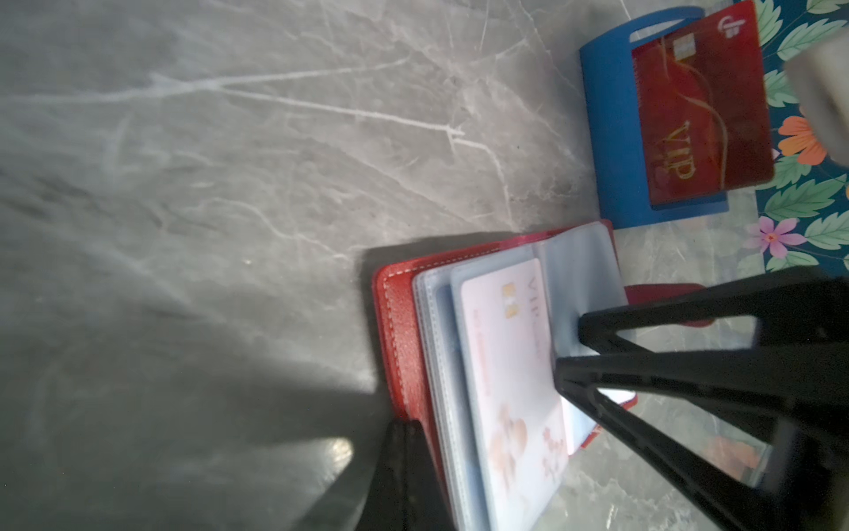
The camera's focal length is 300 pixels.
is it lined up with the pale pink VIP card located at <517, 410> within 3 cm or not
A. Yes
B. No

B

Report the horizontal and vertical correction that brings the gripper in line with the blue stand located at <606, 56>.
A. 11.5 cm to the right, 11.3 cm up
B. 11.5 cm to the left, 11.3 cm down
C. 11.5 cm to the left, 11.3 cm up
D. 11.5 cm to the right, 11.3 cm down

A

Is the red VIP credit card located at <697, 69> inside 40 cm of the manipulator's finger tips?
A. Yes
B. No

A

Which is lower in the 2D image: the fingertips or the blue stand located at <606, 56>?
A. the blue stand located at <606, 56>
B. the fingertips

B

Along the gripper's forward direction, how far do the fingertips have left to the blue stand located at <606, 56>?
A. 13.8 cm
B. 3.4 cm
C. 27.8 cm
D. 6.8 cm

A

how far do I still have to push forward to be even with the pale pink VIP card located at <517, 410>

1.7 cm.

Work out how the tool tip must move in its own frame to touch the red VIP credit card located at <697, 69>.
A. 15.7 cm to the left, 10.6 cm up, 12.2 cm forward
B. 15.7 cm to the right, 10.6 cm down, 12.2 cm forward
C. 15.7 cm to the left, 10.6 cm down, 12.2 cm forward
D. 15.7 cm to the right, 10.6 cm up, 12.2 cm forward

D

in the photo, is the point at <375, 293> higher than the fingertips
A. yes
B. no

A

